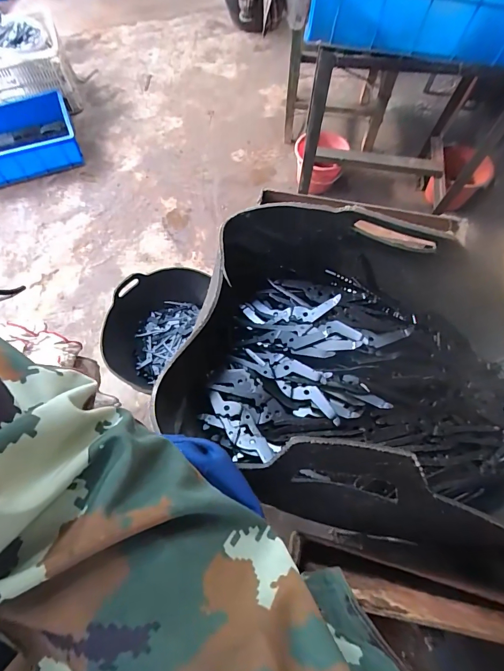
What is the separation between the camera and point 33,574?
5.53 inches

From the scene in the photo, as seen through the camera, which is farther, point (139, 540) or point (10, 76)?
point (10, 76)

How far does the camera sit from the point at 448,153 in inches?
58.79

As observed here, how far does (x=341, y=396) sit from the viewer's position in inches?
16.70

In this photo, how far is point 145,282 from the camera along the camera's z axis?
1147mm

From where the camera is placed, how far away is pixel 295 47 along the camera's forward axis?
140.3 cm

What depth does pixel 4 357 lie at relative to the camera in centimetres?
18.1

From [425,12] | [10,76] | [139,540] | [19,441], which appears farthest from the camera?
[10,76]

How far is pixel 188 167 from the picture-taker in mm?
1660

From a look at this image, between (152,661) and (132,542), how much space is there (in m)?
0.04

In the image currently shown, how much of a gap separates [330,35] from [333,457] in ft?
3.11

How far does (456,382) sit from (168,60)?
7.667ft

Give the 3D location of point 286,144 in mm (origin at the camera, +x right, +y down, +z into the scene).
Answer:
(155, -879, 1657)

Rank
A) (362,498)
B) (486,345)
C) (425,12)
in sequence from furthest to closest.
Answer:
(425,12), (486,345), (362,498)

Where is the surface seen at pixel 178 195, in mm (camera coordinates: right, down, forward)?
(-331, -625, 1595)

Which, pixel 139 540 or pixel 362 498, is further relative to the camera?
pixel 362 498

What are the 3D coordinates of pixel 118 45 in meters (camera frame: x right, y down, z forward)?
(-0.838, -1.822, 2.201)

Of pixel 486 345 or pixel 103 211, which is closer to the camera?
pixel 486 345

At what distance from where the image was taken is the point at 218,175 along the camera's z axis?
64.74 inches

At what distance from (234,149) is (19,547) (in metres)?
1.80

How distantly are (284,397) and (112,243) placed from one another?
131.1 centimetres

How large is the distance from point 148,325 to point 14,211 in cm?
97.9

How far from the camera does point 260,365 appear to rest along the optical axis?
451mm
